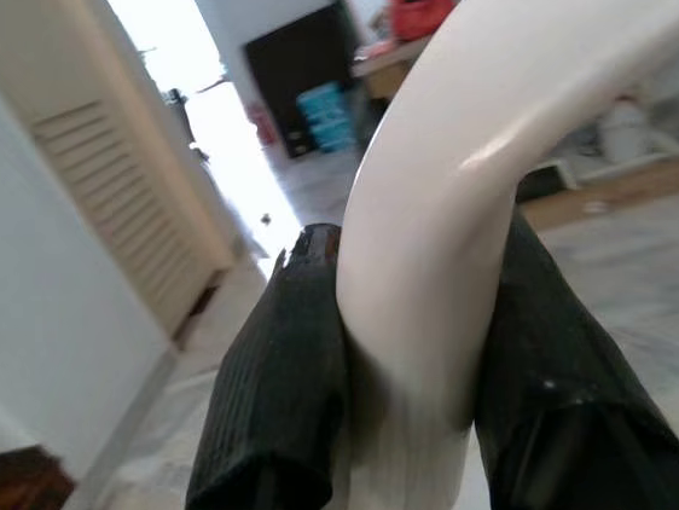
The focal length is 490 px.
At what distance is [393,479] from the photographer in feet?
0.253

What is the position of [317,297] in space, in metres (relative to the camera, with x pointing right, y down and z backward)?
(-0.003, 0.006, -0.066)

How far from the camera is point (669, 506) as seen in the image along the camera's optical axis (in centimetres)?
6.6

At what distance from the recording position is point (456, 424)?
0.233ft

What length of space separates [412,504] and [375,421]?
23 mm

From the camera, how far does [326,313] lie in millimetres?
64

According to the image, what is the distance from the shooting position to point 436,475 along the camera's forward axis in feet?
0.257

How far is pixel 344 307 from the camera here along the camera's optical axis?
6.5 centimetres

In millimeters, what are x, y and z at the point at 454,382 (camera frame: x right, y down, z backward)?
(16, 17, -66)

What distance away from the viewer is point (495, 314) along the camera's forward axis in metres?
0.063

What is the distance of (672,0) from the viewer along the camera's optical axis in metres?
0.064

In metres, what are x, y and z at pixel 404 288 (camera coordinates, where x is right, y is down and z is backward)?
(0.008, 0.004, -0.059)

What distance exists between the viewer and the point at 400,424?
0.229ft
